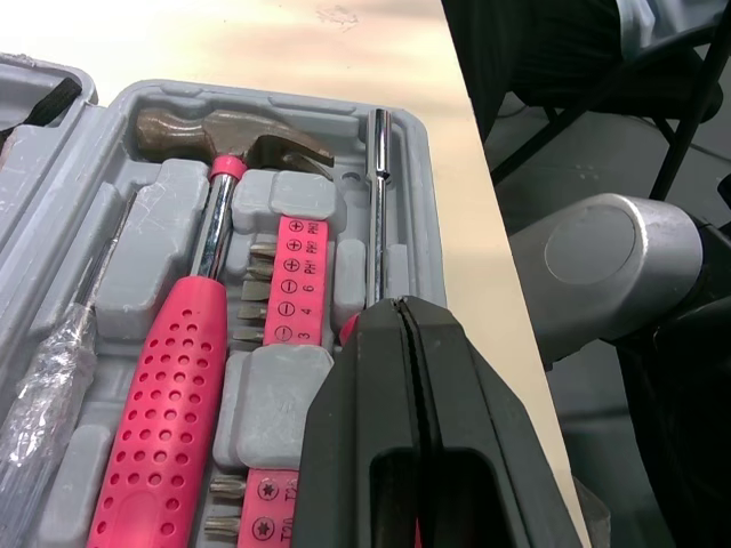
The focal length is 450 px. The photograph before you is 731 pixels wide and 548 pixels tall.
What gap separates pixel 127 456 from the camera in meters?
0.101

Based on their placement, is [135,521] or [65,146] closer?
[135,521]

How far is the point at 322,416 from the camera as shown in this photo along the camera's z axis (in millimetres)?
64

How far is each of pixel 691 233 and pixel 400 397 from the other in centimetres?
27.0

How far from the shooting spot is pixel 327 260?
14.5 centimetres

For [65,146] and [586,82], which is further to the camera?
[586,82]

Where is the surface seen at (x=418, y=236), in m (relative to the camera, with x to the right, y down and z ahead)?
(0.019, -0.012, 0.149)

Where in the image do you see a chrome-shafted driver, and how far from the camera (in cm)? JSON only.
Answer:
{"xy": [380, 207], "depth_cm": 15.6}

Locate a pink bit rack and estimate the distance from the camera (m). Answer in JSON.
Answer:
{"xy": [292, 281], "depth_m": 0.133}

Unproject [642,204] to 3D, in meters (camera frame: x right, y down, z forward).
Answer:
(0.168, -0.041, 0.265)

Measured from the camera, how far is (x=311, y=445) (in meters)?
0.061

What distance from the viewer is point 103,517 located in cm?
9.6

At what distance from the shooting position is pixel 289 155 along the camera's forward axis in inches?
6.78

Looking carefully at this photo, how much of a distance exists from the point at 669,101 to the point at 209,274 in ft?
3.054

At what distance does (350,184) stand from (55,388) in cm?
11.0

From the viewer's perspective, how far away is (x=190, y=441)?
0.349 feet

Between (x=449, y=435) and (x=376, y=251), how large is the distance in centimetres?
9.0

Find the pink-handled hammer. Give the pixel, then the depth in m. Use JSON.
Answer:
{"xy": [184, 378], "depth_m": 0.112}

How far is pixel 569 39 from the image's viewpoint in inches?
29.28

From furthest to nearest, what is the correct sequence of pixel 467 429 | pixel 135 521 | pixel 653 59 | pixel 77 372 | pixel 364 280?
1. pixel 653 59
2. pixel 364 280
3. pixel 77 372
4. pixel 135 521
5. pixel 467 429
